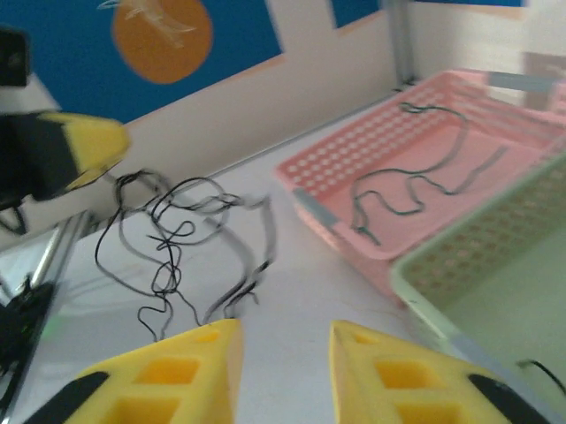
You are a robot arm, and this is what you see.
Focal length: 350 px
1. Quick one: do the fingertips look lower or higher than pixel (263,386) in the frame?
higher
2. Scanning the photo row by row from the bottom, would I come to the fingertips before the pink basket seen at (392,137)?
yes
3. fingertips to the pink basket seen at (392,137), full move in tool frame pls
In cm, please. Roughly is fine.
right 15cm; down 5cm; forward 40cm
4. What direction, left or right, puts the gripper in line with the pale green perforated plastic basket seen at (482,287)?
right
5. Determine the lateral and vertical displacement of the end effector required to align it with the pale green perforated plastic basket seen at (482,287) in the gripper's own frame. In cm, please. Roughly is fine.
right 17cm; down 12cm
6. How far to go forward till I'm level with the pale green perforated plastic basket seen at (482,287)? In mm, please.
171mm
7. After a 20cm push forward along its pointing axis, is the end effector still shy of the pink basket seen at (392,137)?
yes
